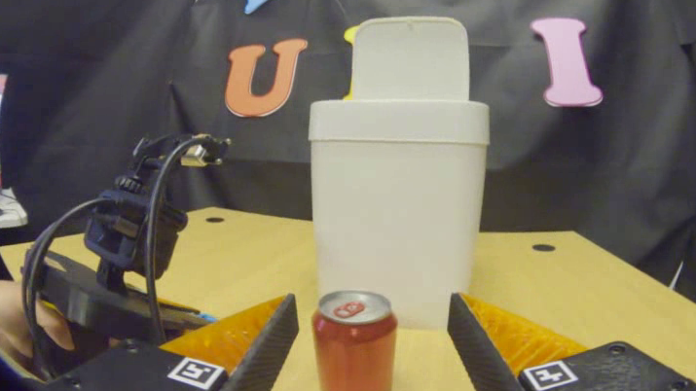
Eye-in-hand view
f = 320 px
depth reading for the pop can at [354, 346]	0.20 m
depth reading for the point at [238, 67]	0.98 m
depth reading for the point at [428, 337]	0.33 m
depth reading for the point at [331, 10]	0.85 m
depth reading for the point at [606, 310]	0.29 m
